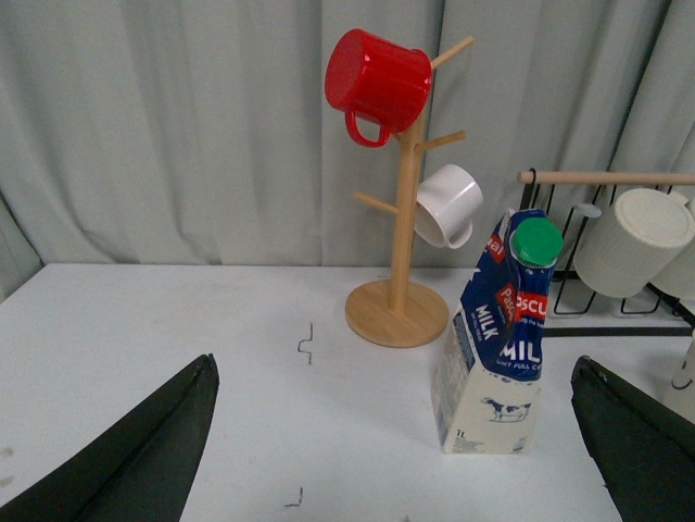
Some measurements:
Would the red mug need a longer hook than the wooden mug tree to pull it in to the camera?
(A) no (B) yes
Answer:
(A) no
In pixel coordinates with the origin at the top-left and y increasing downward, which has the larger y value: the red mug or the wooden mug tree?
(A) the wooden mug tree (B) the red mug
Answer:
(A) the wooden mug tree
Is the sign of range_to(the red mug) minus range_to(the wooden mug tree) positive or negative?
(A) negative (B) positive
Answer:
(A) negative
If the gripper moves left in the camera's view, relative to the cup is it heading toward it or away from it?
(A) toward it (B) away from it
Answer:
(B) away from it
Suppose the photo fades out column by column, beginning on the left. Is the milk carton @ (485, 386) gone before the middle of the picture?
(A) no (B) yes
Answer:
(A) no
